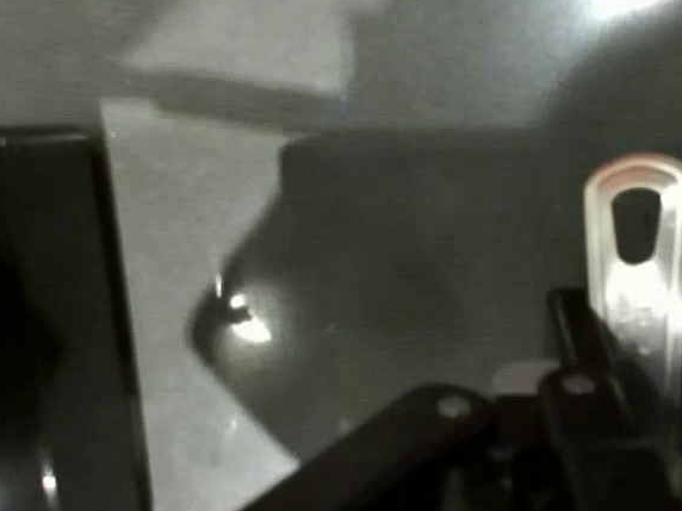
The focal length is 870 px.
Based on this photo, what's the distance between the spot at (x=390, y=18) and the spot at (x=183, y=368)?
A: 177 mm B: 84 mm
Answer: B
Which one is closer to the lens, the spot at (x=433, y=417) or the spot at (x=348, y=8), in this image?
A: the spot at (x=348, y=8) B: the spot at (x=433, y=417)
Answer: B
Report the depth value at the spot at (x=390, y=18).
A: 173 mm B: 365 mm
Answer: A
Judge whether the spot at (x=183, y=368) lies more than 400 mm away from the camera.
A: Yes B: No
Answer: B
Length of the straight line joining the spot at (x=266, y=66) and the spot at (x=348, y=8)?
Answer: 20 mm
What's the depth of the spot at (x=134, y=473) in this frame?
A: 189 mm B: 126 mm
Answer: A
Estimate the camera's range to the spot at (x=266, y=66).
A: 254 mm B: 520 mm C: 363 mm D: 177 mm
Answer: D
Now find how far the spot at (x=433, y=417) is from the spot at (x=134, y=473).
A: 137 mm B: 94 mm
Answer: B
